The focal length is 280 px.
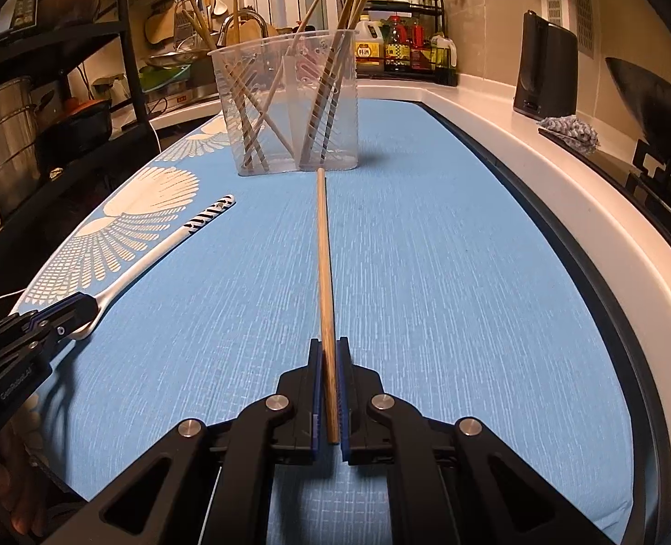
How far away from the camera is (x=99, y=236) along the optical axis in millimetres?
222

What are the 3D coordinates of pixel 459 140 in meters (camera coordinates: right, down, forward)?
(0.200, -0.212, 0.388)

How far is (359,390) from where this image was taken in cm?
8.7

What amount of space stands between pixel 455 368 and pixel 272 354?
0.087 metres

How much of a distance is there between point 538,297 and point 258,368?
6.64 inches

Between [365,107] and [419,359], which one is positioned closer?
[419,359]

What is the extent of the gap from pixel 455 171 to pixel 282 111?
195mm

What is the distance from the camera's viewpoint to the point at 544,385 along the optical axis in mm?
104

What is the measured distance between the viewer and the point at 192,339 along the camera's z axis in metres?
0.134

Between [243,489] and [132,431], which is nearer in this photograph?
[243,489]

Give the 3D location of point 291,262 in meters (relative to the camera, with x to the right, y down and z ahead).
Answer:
(-0.028, -0.006, 0.178)

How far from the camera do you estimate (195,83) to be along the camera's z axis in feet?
3.278

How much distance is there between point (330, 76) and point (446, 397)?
0.277 metres

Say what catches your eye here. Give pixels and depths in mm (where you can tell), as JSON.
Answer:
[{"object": "spoon", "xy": [162, 249], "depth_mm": 198}, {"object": "wooden chopstick", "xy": [324, 254], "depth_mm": 179}, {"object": "clear plastic holder", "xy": [288, 102]}]

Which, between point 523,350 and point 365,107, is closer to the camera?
point 523,350

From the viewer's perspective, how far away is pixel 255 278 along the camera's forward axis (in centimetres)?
16.8

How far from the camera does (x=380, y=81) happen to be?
2.453ft

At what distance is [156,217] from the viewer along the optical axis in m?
0.244
